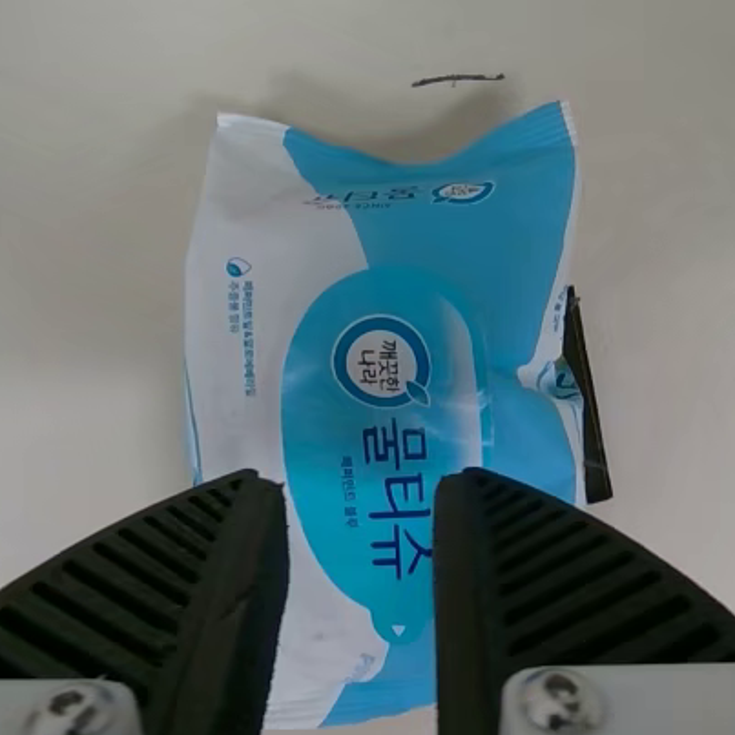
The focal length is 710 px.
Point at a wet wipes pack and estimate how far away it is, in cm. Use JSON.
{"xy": [429, 276], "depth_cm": 13.3}
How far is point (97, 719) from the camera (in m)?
0.065
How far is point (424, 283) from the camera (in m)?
0.132
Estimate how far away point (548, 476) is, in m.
0.141
